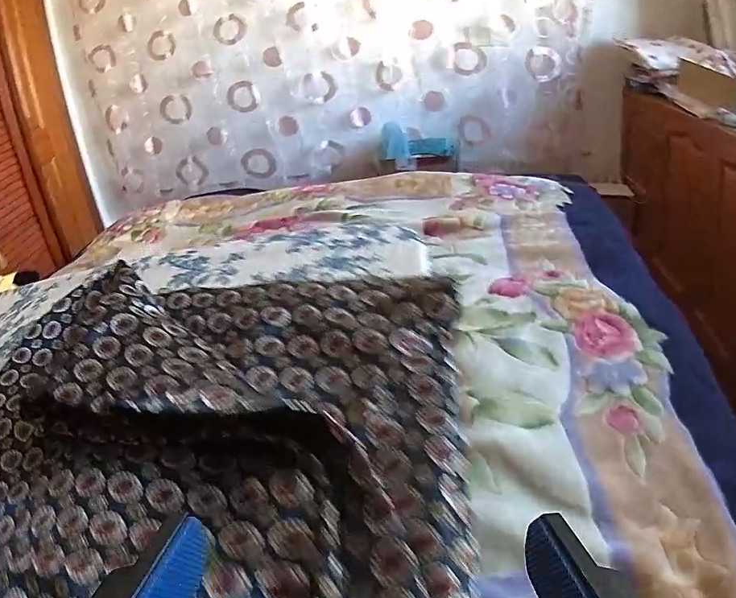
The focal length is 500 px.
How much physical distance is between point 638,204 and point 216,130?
5.871 ft

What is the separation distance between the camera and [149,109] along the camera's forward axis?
2040 mm

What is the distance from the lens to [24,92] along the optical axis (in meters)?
1.193

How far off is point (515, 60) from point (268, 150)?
1.103 m

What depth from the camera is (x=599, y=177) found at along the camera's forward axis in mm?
1948

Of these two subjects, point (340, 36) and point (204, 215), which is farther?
point (340, 36)

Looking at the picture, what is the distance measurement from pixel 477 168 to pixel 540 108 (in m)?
0.380

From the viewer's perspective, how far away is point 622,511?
0.473 m

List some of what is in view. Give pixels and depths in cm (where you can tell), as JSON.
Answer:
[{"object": "dark circle-patterned garment", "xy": [240, 404]}, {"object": "floral bedcover", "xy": [539, 356], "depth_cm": 72.6}]

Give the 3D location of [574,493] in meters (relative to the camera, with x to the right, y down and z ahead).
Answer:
(0.240, 0.216, 0.506)

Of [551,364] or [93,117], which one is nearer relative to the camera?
[551,364]

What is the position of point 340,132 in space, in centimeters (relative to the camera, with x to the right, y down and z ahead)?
(-11.5, -71.6, 204.6)

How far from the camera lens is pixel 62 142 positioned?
1991 millimetres

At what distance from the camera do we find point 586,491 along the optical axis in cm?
50.6

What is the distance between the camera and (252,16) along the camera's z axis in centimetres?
181.5

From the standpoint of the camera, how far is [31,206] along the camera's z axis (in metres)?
1.257

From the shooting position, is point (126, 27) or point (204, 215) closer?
point (204, 215)

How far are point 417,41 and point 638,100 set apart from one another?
2.929 feet
